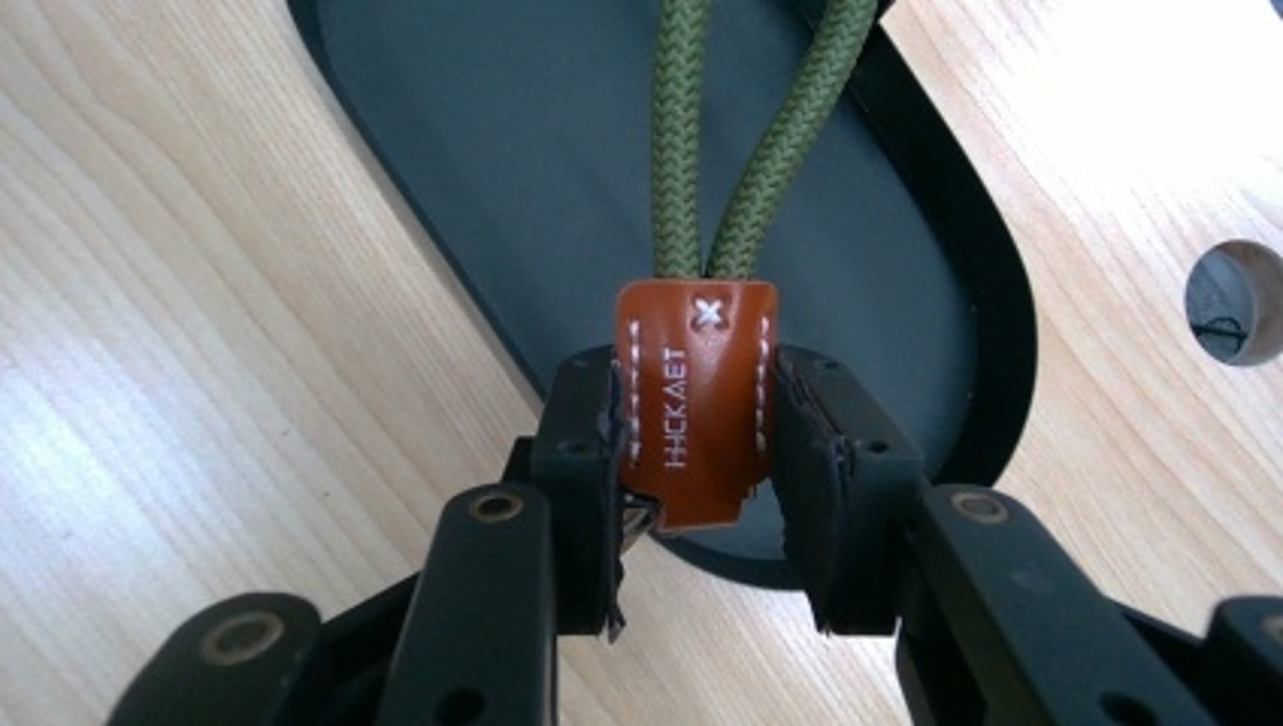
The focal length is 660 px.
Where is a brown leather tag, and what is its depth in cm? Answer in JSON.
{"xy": [691, 325], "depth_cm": 9.5}
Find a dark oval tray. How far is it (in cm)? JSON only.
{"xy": [491, 92], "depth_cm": 22.4}
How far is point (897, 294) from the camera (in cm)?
23.6
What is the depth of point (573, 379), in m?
0.093
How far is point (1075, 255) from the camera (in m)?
0.246
